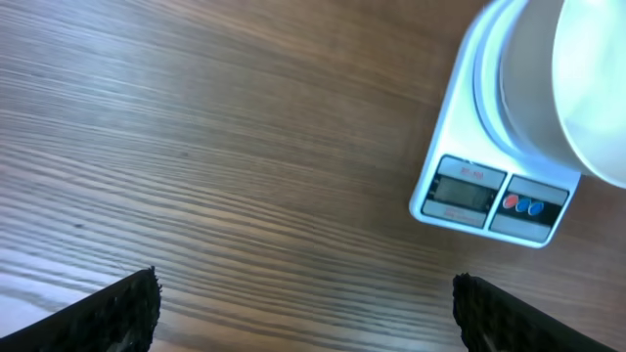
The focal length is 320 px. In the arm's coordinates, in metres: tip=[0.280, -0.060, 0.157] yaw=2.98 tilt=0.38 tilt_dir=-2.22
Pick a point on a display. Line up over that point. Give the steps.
Display: pixel (457, 192)
Going straight down, the gripper lands at: (275, 192)
Gap right in the picture ≈ 0.154 m
Gap up in the picture ≈ -0.001 m
Picture right, in the arm's axes = (cos(yaw), sin(yaw)) = (cos(2.98), sin(2.98)) = (-0.987, 0.161)
Picture up, in the arm's axes = (-sin(yaw), cos(yaw)) = (-0.161, -0.987)
Move = gap right × picture right + gap up × picture up = 0.154 × (-0.987, 0.161) + (-0.001) × (-0.161, -0.987) = (-0.152, 0.026) m
Target = tip + move = (0.280, -0.060) + (-0.152, 0.026) = (0.128, -0.034) m
Distance to move = √((-0.152)² + 0.026²) = 0.154 m
Lined up already (within 0.02 m)? 0.154 ≥ 0.02, so no
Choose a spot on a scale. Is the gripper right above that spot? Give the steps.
Scale: pixel (494, 192)
Going straight down, the gripper lands at: (275, 192)
Gap right in the picture ≈ 0.191 m
Gap up in the picture ≈ -0.001 m
Picture right, in the arm's axes = (cos(yaw), sin(yaw)) = (cos(2.98), sin(2.98)) = (-0.987, 0.161)
Picture up, in the arm's axes = (-sin(yaw), cos(yaw)) = (-0.161, -0.987)
Move = gap right × picture right + gap up × picture up = 0.191 × (-0.987, 0.161) + (-0.001) × (-0.161, -0.987) = (-0.188, 0.032) m
Target = tip + move = (0.280, -0.060) + (-0.188, 0.032) = (0.092, -0.028) m
Distance to move = √((-0.188)² + 0.032²) = 0.191 m
Lined up (within 0.02 m)? 0.191 ≥ 0.02, so no
